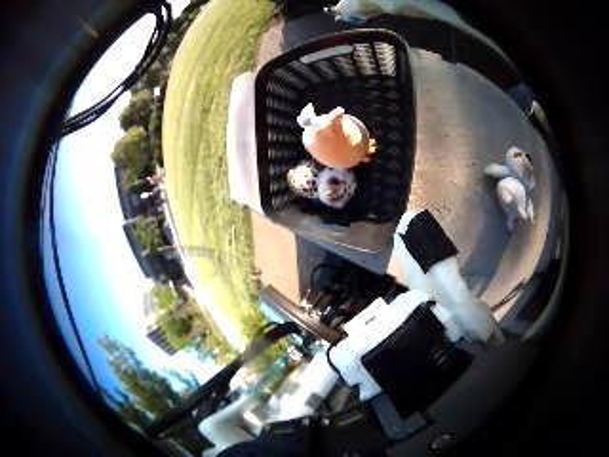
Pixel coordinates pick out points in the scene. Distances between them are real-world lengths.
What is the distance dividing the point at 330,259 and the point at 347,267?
0.676ft

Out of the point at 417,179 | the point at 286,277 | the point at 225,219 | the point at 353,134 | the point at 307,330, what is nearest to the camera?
the point at 353,134

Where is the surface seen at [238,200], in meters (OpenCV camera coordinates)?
(-0.316, -0.116, 0.668)

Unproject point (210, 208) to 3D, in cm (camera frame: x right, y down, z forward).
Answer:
(-176.1, -30.6, 244.1)

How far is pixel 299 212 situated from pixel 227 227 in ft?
7.138

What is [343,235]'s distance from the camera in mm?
265

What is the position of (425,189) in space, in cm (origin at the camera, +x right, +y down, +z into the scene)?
(25.0, -7.2, 23.6)

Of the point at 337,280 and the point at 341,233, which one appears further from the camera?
the point at 337,280

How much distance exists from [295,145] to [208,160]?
7.552ft

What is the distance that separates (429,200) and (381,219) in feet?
0.373

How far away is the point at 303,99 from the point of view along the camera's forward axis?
307 millimetres

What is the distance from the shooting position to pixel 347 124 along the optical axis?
0.195m

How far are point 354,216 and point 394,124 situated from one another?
0.728 ft

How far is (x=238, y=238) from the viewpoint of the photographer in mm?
2001

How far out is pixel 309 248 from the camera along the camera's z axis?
1.279m

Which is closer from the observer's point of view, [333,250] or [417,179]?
[417,179]

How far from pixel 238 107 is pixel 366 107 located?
511mm

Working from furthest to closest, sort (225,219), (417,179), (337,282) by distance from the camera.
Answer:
(225,219)
(337,282)
(417,179)

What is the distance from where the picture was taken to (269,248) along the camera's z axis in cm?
166.3

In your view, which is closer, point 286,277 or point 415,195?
point 415,195

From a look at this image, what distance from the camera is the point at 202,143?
1898mm

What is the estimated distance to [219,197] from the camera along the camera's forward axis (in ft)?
6.535

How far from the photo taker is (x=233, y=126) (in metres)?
0.509
